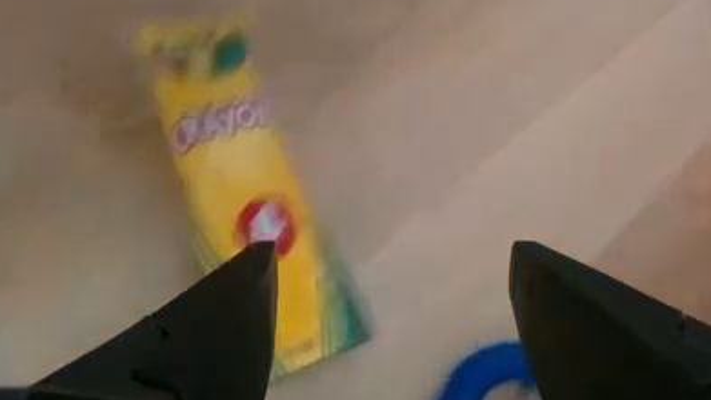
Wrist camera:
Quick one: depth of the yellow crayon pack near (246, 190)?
14.2cm
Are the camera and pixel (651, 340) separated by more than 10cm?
No
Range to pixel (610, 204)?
19.9cm
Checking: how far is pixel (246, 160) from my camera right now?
14.3cm
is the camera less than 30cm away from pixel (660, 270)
Yes
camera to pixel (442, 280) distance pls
17.4cm
